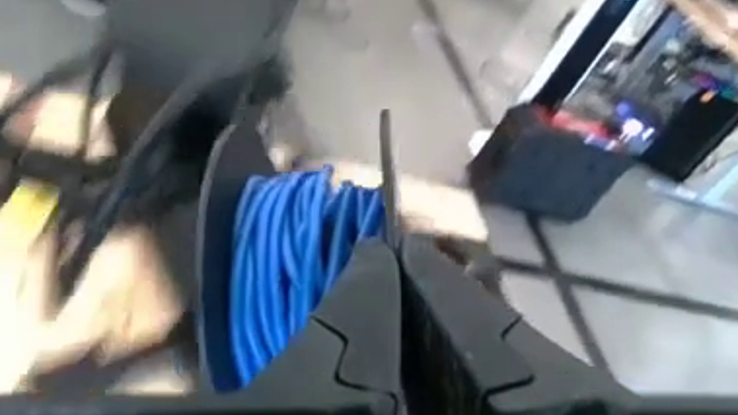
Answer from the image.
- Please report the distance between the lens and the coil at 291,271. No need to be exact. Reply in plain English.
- The depth is 13 centimeters.
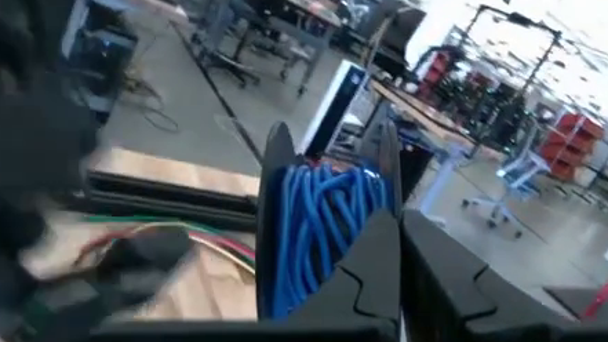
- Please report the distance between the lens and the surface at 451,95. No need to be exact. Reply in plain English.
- The depth is 377 centimeters.
